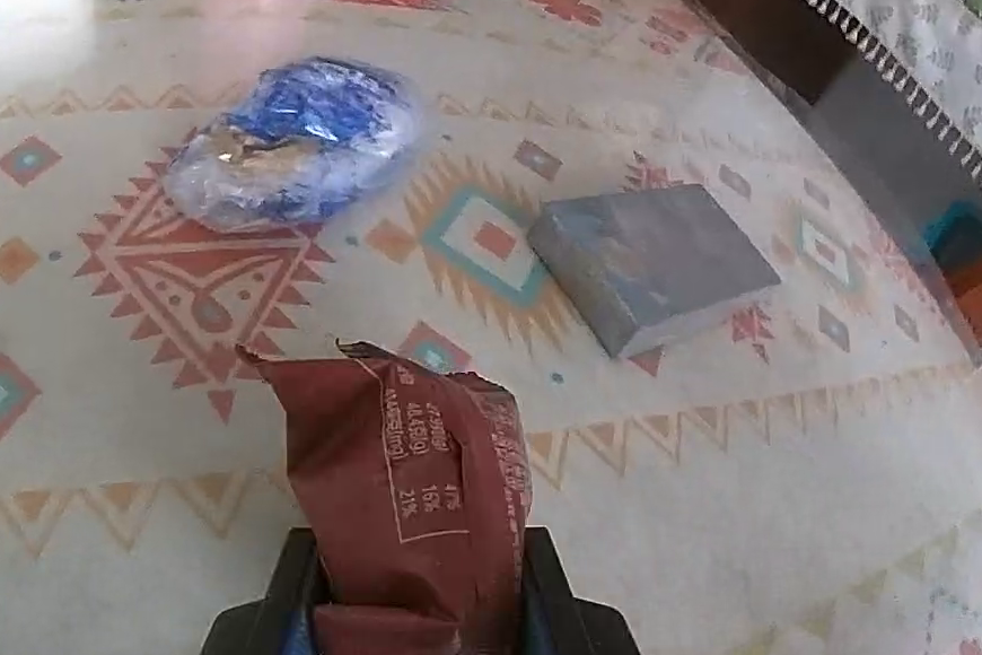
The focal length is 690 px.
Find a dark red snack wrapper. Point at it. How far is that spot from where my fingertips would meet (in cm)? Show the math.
Where the fingertips would meet: at (419, 549), depth ≈ 13.1 cm
Dark red snack wrapper: at (409, 471), depth ≈ 10.0 cm
Forward = object depth - fingertip depth = 10.0 - 13.1 = -3.1 cm
Right of the fingertips ≈ -0.1 cm
Down from the fingertips ≈ -2.0 cm
Total distance = sqrt(forward^2 + right^2 + down^2) = sqrt((-3.1)^2 + (-0.1)^2 + (-2.0)^2) = 3.7 cm
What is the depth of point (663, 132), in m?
0.311
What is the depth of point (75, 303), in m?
0.168
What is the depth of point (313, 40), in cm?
27.4
